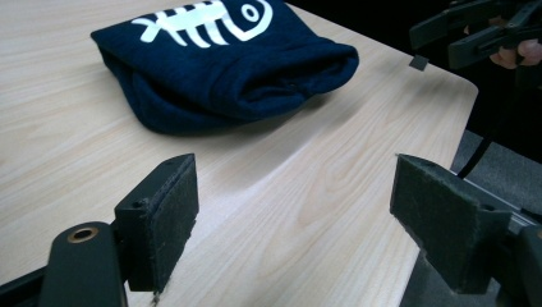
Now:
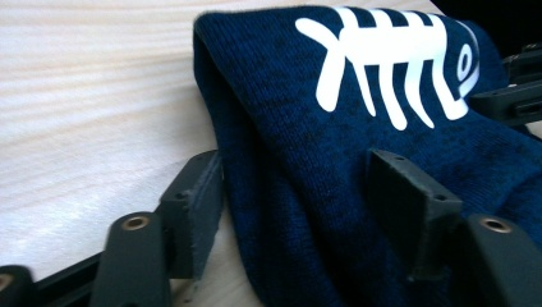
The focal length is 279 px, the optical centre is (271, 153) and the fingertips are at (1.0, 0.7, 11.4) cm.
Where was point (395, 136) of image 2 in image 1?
[201, 50]
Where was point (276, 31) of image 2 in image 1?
[127, 28]
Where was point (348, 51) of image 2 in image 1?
[163, 27]
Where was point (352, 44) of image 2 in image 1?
[165, 24]
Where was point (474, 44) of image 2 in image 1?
[257, 1]
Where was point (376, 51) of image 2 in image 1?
[181, 24]
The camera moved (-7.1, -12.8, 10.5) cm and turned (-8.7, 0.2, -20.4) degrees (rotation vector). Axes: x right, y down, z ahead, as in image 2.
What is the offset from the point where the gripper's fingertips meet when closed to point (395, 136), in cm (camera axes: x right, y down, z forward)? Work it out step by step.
Match in image 1: (201, 50)
Lens distortion: small
With the camera's turn undone = (201, 50) rotated by (8.7, -0.2, 20.4) degrees = (246, -21)
Shift in y = -21 - 136 = -157 px
Pixels from centre = -21 - 153 = -174 px
Depth = (focal length × move down - pixels from centre × move ahead) / shift = (279 × (-12.8) - (-174) × 10.5) / (-157) = (-3571.2 - (-1827)) / (-157) = -1744.2 / (-157) = 11.1 cm
Right of the camera = (x - centre x) × depth / focal length = (395 - 271) × 11.1 / 279 = 4.9 cm
Down from the camera = (y - centre y) × depth / focal length = (136 - 153) × 11.1 / 279 = -0.7 cm
Offset = (right, down, depth) - fingertips = (4.9, -0.7, 11.1) - (1.0, 0.7, 11.4) = (3.9, -1.4, -0.3) cm
If I closed now, would that point be between the fingertips? maybe
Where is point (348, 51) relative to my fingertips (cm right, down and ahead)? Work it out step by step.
Match in image 1: (163, 27)
Lens distortion: small
With the camera's turn undone = (163, 27) rotated by (8.7, -0.2, 20.4) degrees = (215, -62)
Shift in x = 215 - 348 = -133 px
Pixels from centre = 215 - 271 = -56 px
Depth = (focal length × move right - pixels from centre × move ahead) / shift = (279 × (-7.1) - (-56) × 10.5) / (-133) = (-1980.9 - (-588)) / (-133) = -1392.9 / (-133) = 10.5 cm
Right of the camera = (x - centre x) × depth / focal length = (348 - 271) × 10.5 / 279 = 2.9 cm
Down from the camera = (y - centre y) × depth / focal length = (51 - 153) × 10.5 / 279 = -3.8 cm
Offset = (right, down, depth) - fingertips = (2.9, -3.8, 10.5) - (1.0, 0.7, 11.4) = (1.9, -4.5, -0.9) cm
If I closed now, would that point be between the fingertips? no
